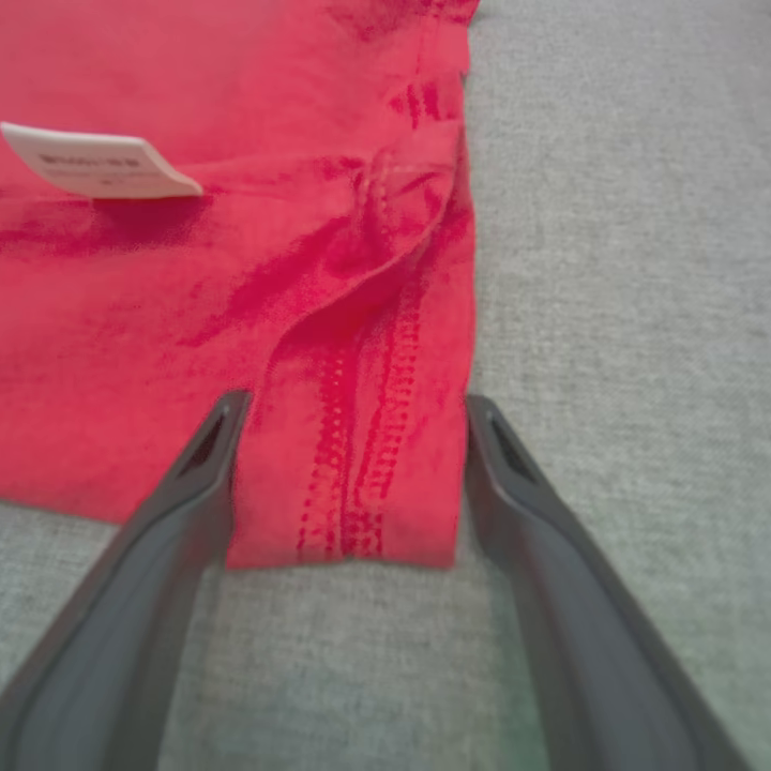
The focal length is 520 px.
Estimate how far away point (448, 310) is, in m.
0.115
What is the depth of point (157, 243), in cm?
12.4
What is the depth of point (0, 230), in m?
0.130
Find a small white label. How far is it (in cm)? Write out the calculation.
Location: (94, 164)
Edge pixels: (19, 156), (185, 175)
Size in pixels = sqrt((185 - 19)^2 + (175 - 156)^2) = 167 px
True size ≈ 3.6 cm
Distance from the camera = focal length * true size / size in pixels = 520 * 3.6 / 167 = 11.2 cm
